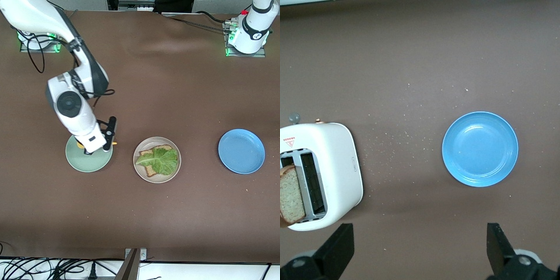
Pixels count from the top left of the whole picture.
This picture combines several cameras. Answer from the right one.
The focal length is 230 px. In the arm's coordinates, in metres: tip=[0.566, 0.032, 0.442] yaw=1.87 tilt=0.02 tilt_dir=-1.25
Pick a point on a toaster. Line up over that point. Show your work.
Toaster: at (334, 151)
Where the gripper would land: (435, 150)
Gap right in the picture ≈ -0.214 m
Gap up in the picture ≈ 0.018 m
Picture right, in the arm's axes = (cos(yaw), sin(yaw)) = (cos(1.87), sin(1.87)) = (-0.295, 0.956)
Picture up, in the arm's axes = (-sin(yaw), cos(yaw)) = (-0.956, -0.295)
Move = gap right · picture right + gap up · picture up = -0.214 · (-0.295, 0.956) + 0.018 · (-0.956, -0.295) = (0.046, -0.210) m
New position = tip + move = (0.566, 0.032) + (0.046, -0.210) = (0.612, -0.178) m
Distance to move = √(0.046² + (-0.210)²) = 0.215 m
Lined up before the move (within 0.02 m)? 0.215 ≥ 0.02, so no
